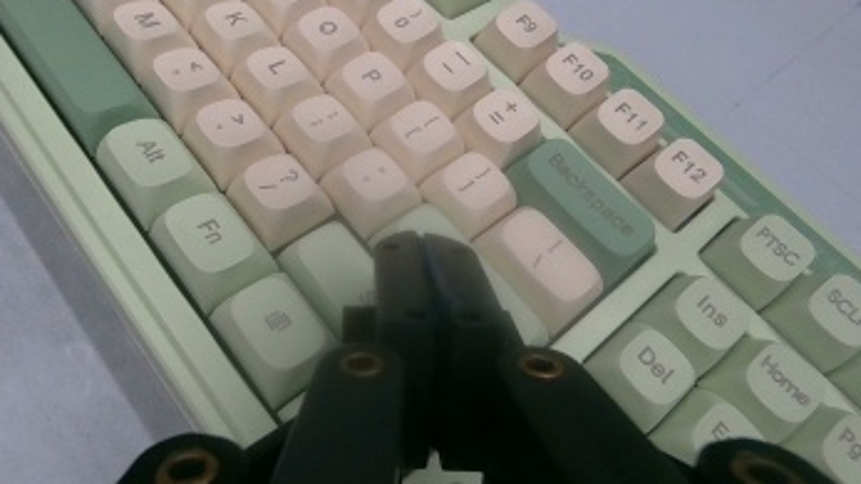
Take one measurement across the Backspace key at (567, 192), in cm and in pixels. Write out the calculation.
Real size ≈ 3.6 cm
Opposite edges: (529, 154), (640, 265)
Size in pixels = √((640 − 529)² + (265 − 154)²) = 157 px
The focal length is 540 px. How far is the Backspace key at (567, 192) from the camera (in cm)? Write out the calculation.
Depth = focal length × real size ÷ size in pixels = 540 × 3.6 ÷ 157 = 12.4 cm
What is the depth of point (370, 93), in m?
0.132
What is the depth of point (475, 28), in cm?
15.5
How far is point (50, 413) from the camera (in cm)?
11.3
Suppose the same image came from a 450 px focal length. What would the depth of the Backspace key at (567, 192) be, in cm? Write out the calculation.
Depth = focal length × real size ÷ size in pixels = 450 × 3.6 ÷ 157 = 10.3 cm
